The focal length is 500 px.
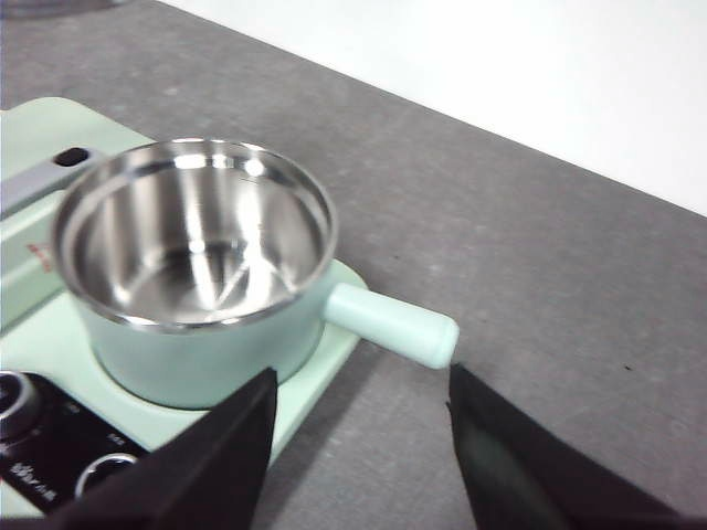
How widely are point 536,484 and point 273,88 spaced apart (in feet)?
2.255

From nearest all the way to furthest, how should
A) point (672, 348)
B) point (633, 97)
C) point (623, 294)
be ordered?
point (672, 348)
point (623, 294)
point (633, 97)

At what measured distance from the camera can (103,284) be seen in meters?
0.305

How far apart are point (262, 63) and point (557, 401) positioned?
0.601m

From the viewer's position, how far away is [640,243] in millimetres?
564

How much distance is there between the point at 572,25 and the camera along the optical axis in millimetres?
566

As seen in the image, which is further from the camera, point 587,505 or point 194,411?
point 194,411

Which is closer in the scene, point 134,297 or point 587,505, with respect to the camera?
point 587,505

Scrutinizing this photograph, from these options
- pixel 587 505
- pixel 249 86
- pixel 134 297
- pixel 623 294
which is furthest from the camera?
pixel 249 86

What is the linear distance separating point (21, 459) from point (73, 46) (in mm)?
622

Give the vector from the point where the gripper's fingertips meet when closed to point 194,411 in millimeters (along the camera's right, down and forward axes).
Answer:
(-102, 60, 178)

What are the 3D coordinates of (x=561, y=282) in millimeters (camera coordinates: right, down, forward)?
(201, 19, 504)

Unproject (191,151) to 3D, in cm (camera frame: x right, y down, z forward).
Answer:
(-11.3, -7.4, 33.2)

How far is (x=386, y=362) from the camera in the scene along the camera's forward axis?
1.345 feet

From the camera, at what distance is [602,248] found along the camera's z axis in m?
0.549

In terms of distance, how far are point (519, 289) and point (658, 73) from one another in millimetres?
299

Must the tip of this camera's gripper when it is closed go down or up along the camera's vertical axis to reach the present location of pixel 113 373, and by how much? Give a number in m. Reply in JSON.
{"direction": "down", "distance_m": 0.038}

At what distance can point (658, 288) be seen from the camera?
1.696ft

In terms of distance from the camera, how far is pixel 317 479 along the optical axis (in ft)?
1.109

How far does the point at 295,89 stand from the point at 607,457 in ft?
1.876

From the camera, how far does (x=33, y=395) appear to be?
0.911 ft

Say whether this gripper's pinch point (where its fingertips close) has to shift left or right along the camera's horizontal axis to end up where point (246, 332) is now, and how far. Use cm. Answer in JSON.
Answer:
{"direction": "left", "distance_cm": 6.0}

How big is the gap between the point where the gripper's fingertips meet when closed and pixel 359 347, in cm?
29.6

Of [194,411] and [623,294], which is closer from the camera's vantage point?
[194,411]

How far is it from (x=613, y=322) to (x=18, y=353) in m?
0.481

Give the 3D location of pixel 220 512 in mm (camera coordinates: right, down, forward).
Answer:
(-24, 43, 86)

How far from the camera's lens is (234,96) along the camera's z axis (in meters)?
0.659
